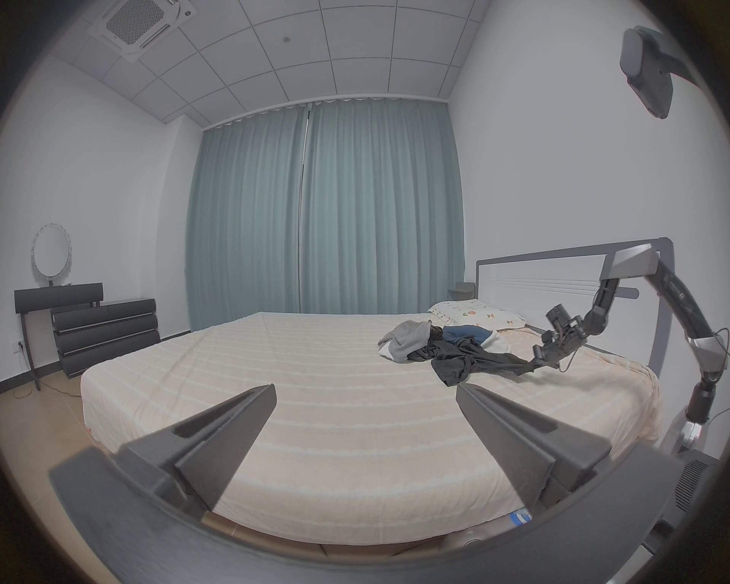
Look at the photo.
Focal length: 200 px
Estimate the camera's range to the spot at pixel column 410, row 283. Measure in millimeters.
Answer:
Roughly 1925 millimeters.
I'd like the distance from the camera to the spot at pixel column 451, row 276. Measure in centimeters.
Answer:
It's about 196.8 centimeters away.
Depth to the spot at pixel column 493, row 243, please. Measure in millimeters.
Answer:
The spot at pixel column 493, row 243 sits about 1366 millimeters away.
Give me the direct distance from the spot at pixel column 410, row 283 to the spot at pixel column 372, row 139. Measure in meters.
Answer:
~1.621 meters
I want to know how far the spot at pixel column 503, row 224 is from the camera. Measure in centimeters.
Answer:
Close to 121.4 centimeters.
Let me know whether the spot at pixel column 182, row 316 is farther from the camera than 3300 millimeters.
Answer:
no
